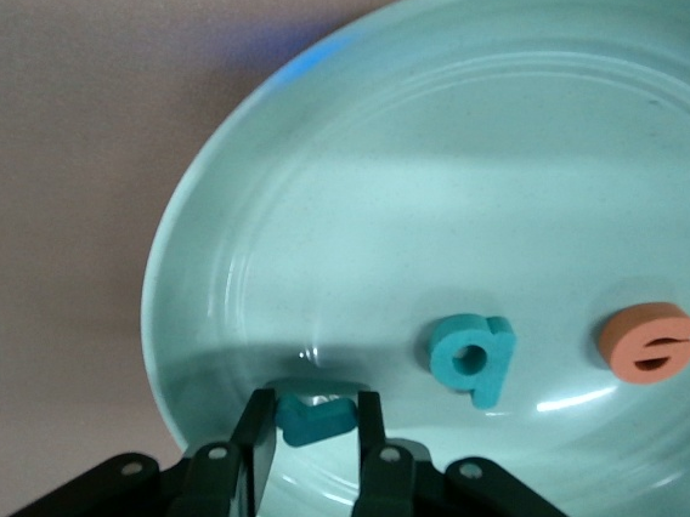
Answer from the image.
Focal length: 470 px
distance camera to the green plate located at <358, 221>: 13.0 centimetres.
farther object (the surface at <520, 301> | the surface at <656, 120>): The surface at <520, 301>.
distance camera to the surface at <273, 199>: 12.4 centimetres.
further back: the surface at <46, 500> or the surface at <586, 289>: The surface at <586, 289>.
